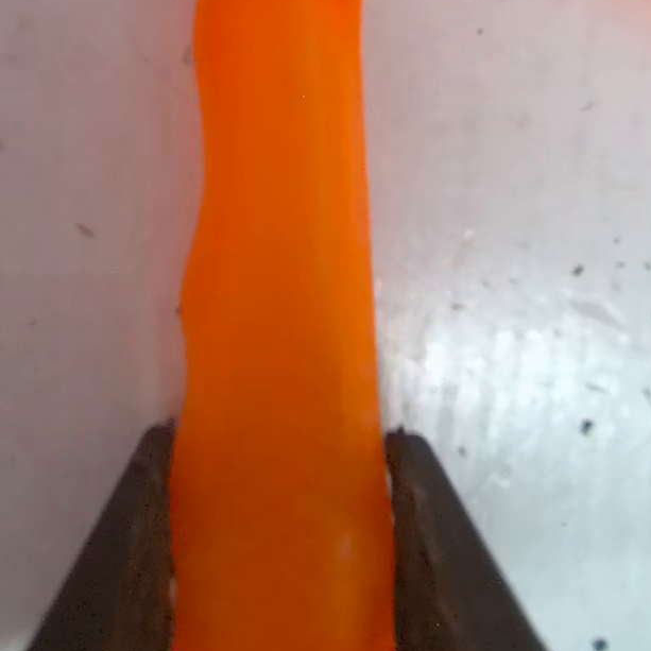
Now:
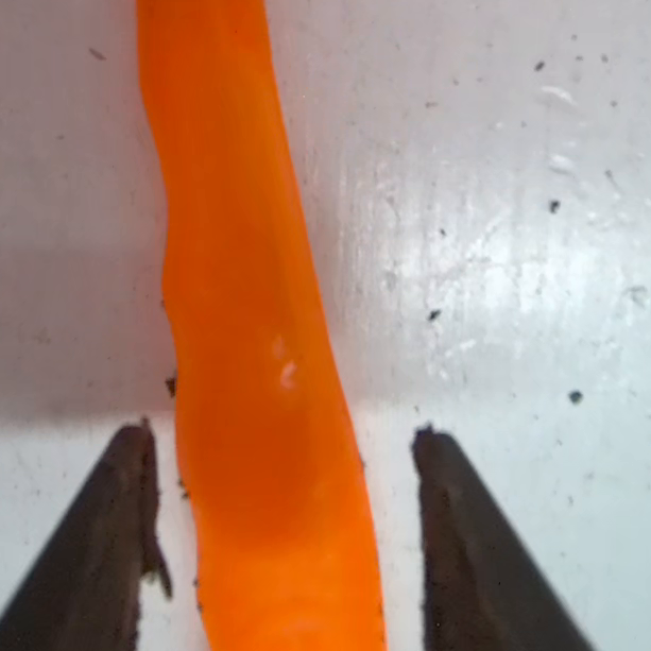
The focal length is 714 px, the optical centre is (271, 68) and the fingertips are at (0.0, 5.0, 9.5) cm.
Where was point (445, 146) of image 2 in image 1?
[470, 354]
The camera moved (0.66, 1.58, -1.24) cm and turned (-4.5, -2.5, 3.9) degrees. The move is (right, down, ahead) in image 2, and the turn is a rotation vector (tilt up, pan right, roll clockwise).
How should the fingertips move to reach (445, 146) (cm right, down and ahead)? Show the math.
Match in image 1: (470, 354)
Lens distortion: small
Without the rotation = (470, 354) rotated by (4.5, 2.5, -3.9) degrees = (515, 279)
Parallax in y = 279 - 146 = 133 px
Pixels from centre = 279 - 68 = 211 px
Depth = (focal length * move down - pixels from centre * move ahead) / parallax = (714 * 1.58 - 211 * (-1.24)) / 133 = (1128.12 - (-261.64)) / 133 = 1389.76 / 133 = 10.4 cm
Right of the camera = (x - centre x) * depth / focal length = (445 - 271) * 10.4 / 714 = 2.5 cm
Down from the camera = (y - centre y) * depth / focal length = (146 - 68) * 10.4 / 714 = 1.1 cm
From the fingertips = (right, down, depth) - fingertips = (2.5, 1.1, 10.4) - (0.0, 5.0, 9.5) = (2.5, -3.9, 0.9) cm
Is that point where the fingertips would close? no
